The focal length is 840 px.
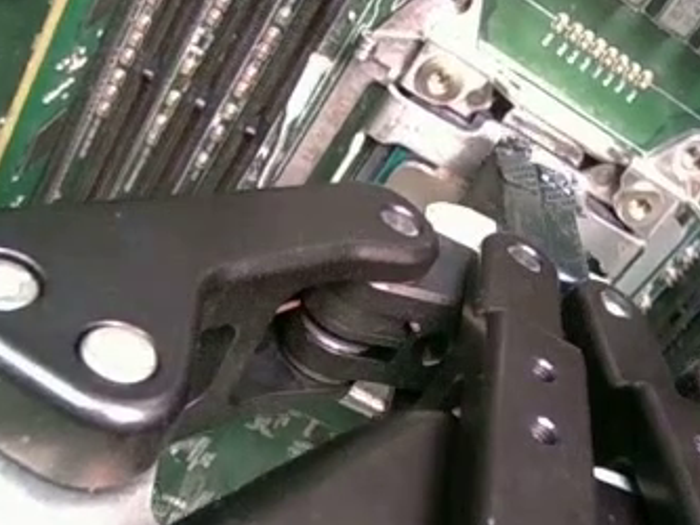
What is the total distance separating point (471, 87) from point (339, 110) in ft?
0.083

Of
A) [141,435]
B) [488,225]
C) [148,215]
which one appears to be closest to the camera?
[141,435]

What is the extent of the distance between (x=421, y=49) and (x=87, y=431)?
0.101 meters

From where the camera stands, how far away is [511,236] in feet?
0.399

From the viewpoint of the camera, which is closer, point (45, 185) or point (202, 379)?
point (202, 379)

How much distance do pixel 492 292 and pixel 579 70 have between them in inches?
2.55

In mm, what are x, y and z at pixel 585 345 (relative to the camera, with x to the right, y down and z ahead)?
(32, 11, 112)

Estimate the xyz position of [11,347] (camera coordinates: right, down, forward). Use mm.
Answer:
(-26, 7, 67)

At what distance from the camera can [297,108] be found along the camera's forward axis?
158 mm

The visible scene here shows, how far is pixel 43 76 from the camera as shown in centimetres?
13.1

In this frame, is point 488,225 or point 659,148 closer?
point 488,225

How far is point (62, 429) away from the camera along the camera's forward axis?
0.067m

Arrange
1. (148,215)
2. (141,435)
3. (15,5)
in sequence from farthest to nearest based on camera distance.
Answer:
(15,5) > (148,215) > (141,435)

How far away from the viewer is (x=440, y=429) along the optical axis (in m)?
0.085

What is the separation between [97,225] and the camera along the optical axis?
8.4 centimetres

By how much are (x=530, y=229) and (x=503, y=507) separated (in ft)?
0.237

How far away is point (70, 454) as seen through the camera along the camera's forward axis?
0.225 feet

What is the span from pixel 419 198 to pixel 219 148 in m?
0.039

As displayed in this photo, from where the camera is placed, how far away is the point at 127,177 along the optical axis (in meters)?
0.168

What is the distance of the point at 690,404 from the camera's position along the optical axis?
0.098m

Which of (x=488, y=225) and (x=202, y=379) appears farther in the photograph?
(x=488, y=225)

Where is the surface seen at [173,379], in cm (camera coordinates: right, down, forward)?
(-1.5, 1.0, 7.2)

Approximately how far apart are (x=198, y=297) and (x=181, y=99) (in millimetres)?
84
